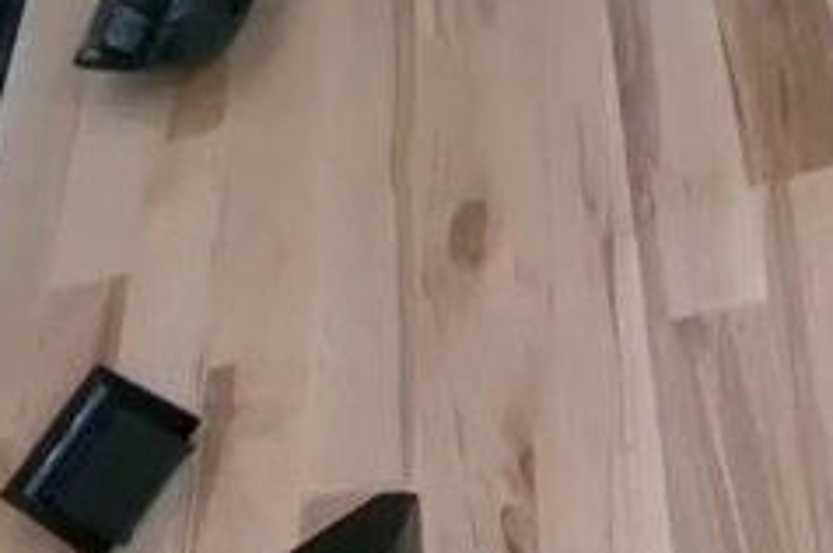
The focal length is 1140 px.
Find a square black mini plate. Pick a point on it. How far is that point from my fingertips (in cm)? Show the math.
Where the fingertips would meet: pixel (674, 530), depth: about 10.9 cm
Square black mini plate: pixel (96, 474), depth: about 42.5 cm
Forward = object depth - fingertip depth = 42.5 - 10.9 = 31.6 cm
Right of the fingertips: about -18.7 cm
Down from the fingertips: about 3.3 cm
Distance = sqrt(forward^2 + right^2 + down^2) = sqrt(31.6^2 + (-18.7)^2 + 3.3^2) = 36.9 cm
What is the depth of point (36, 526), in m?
0.44
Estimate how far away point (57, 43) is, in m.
0.58
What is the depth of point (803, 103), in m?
0.43
